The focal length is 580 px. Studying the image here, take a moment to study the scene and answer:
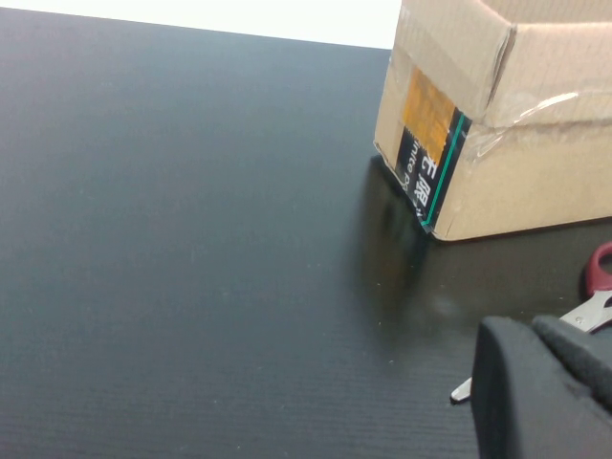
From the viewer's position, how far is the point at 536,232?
36.5 cm

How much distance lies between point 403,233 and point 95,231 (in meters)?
0.177

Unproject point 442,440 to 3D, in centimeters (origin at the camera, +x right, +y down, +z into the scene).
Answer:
(5.9, 8.4, 24.7)

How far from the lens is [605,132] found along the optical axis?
0.317m

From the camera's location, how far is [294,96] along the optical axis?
0.472m

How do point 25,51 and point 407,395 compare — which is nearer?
point 407,395

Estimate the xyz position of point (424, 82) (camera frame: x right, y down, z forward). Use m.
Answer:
(0.070, -0.092, 0.337)

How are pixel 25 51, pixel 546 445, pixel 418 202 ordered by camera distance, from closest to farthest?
pixel 546 445 → pixel 418 202 → pixel 25 51

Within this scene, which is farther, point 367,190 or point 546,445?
point 367,190

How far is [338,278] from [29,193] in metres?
0.186

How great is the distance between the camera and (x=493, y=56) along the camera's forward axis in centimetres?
26.6

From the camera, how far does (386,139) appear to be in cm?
40.1

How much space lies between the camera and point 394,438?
0.245 metres

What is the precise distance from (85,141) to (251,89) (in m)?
0.144

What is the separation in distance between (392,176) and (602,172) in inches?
4.99

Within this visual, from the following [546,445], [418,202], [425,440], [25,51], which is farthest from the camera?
[25,51]

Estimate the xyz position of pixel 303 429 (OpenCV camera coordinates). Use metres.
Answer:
(0.000, 0.078, 0.243)

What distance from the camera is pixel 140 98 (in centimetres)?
43.9

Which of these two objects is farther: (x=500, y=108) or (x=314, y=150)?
(x=314, y=150)

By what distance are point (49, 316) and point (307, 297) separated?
0.124 m

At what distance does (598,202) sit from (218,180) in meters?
0.238

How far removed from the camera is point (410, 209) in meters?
0.371

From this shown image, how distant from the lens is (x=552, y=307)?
1.040 ft
